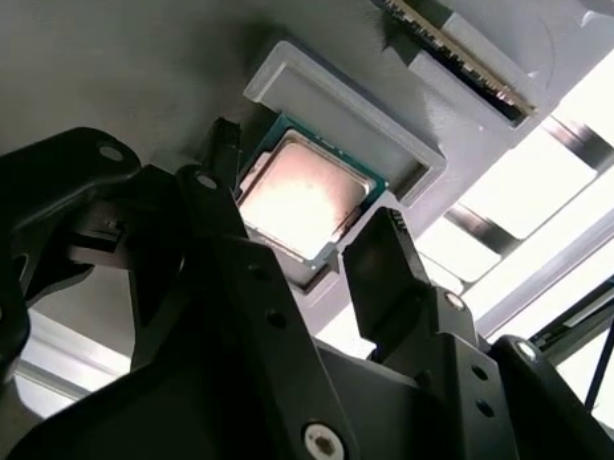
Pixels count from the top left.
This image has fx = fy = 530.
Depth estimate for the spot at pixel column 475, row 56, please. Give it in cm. 12.1 cm.
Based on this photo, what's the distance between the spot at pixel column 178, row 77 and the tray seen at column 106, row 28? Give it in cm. 2.3 cm.
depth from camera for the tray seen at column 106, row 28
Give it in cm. 13.6 cm.
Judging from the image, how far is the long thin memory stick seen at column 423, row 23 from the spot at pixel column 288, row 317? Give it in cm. 7.1 cm.
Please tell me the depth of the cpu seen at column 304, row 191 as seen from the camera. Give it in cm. 15.0 cm.
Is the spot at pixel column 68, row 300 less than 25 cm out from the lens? Yes.
